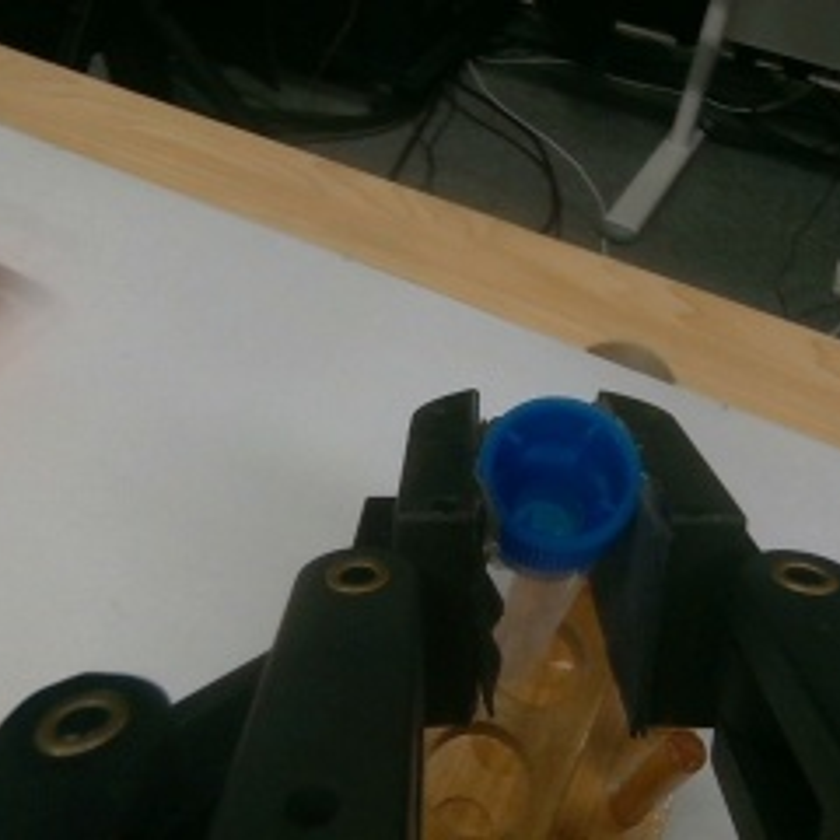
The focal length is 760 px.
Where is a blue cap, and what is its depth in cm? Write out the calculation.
Location: (558, 460)
Endpoints: (558, 400), (558, 572)
Apparent size = 572 - 400 = 172 px
Real size ≈ 2.0 cm
Distance = focal length * real size / apparent size = 760 * 2.0 / 172 = 8.8 cm
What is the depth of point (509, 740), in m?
0.156
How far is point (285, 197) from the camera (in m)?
0.458
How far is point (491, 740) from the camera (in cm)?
15.6
